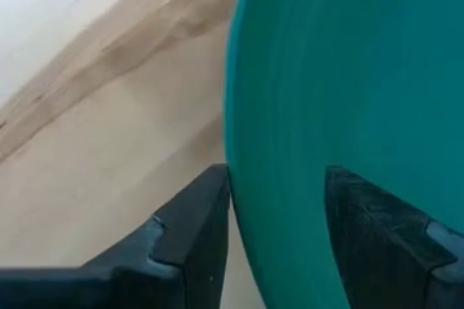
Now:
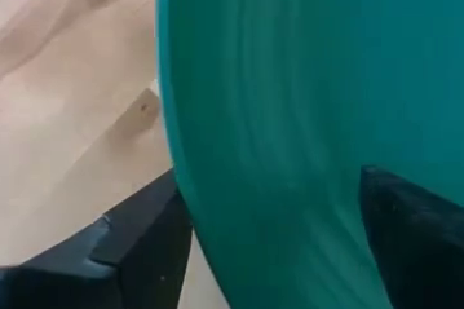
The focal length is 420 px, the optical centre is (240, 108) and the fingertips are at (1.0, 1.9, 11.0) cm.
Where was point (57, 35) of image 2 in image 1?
[158, 53]
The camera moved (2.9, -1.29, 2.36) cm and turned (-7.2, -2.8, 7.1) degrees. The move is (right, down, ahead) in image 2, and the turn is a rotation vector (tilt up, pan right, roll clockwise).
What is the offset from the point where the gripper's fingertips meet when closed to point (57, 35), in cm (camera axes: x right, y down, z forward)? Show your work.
Same point in image 1: (158, 53)
Lens distortion: small
Without the rotation = (158, 53) rotated by (7.2, 2.8, -7.1) degrees = (168, 9)
Disparity in x = 168 − 57 = 111 px
Pixels from centre = 168 − 240 = -72 px
Depth = (focal length × move right − pixels from centre × move ahead) ÷ disparity = (420 × 2.9 − (-72) × 2.36) ÷ 111 = (1218 − (-169.92)) ÷ 111 = 1387.92 ÷ 111 = 12.5 cm
Right of the camera = (x − centre x) × depth ÷ focal length = (57 − 240) × 12.5 ÷ 420 = -5.4 cm
Down from the camera = (y − centre y) × depth ÷ focal length = (35 − 108) × 12.5 ÷ 420 = -2.2 cm
Offset = (right, down, depth) − fingertips = (-5.4, -2.2, 12.5) − (1.0, 1.9, 11.0) = (-6.4, -4.1, 1.5) cm
Between the fingers? no
